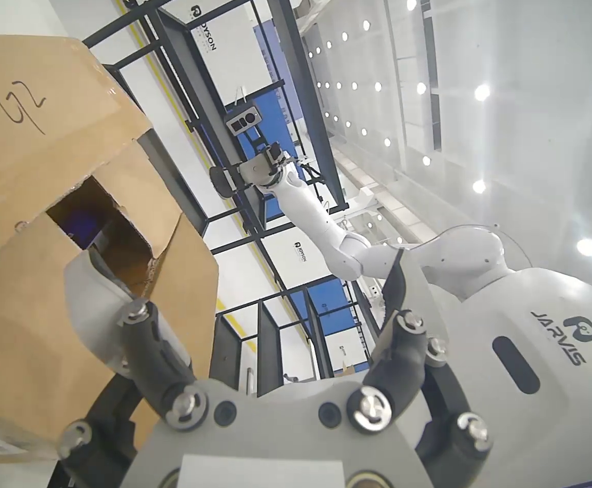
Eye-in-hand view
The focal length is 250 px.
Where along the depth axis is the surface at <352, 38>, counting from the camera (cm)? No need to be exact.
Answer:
481 centimeters, roughly.
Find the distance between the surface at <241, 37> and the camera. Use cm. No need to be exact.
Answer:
Around 226 centimeters.
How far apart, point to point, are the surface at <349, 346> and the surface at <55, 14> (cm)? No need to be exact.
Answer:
approx 466 centimeters
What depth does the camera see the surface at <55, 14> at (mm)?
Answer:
Close to 394 millimeters.
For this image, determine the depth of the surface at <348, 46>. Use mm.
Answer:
5000 millimeters from the camera.
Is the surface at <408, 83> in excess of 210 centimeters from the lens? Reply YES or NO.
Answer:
YES.
